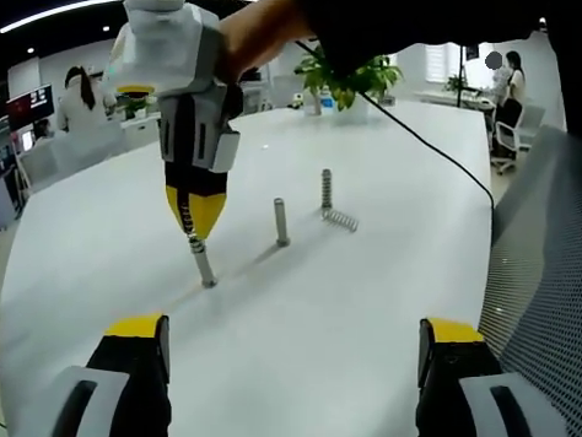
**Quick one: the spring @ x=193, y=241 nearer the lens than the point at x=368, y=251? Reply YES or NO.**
YES

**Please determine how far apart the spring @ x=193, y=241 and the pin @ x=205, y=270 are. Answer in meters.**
0.036

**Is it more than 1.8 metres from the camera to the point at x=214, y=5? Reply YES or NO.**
YES

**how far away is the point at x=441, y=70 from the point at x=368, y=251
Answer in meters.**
5.156

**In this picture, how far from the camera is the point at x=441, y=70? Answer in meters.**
3.680

